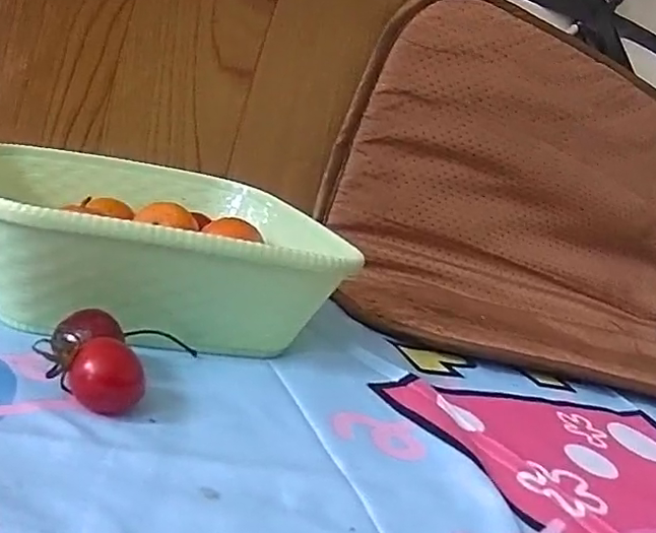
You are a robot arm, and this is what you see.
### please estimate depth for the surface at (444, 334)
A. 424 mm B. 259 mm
A.

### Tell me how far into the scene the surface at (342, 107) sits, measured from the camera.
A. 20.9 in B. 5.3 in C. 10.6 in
A.

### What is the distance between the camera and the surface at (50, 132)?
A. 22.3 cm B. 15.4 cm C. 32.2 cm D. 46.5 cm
D.

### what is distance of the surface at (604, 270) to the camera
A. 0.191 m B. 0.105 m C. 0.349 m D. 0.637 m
D.

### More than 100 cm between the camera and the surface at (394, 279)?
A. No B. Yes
A.

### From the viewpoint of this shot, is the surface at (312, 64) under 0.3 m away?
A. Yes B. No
B.

